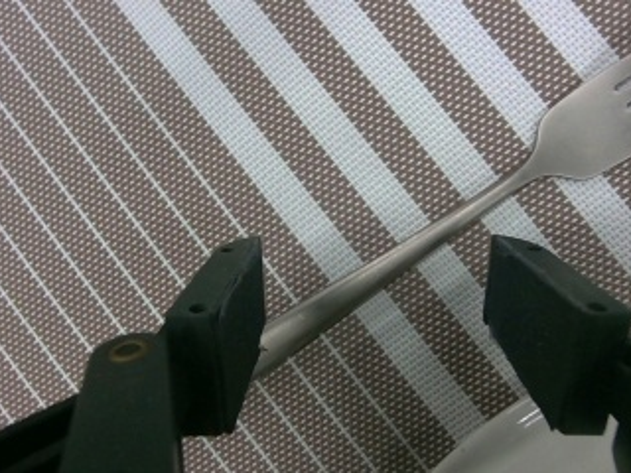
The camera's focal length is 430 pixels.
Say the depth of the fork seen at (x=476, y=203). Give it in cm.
About 11.7 cm.

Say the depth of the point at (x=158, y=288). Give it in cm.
About 13.8 cm.

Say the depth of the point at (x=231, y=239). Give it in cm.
About 13.4 cm.

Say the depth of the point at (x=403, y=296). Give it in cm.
About 12.6 cm.

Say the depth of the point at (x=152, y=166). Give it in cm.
About 13.7 cm.

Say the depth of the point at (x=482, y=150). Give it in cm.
About 12.1 cm.

